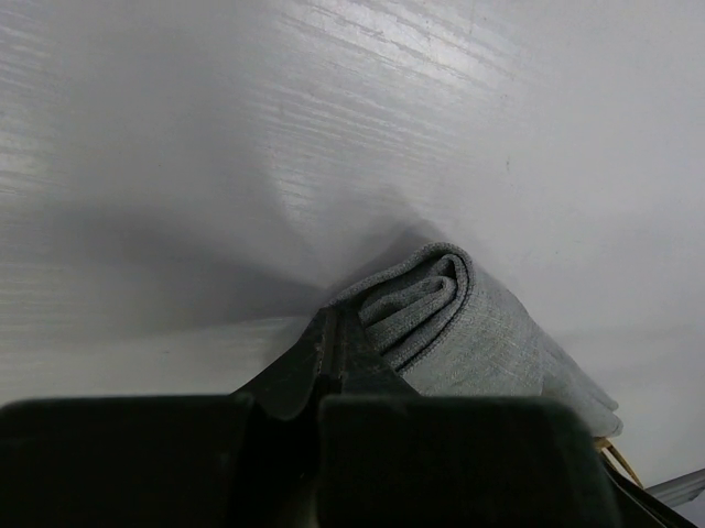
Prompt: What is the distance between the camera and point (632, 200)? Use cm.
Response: 19.7

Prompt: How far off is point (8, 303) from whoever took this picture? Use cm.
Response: 11.1

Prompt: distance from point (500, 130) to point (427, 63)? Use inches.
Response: 1.5

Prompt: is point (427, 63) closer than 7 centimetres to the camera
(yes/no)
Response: no

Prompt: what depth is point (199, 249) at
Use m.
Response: 0.124

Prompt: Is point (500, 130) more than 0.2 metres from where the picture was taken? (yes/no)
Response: no

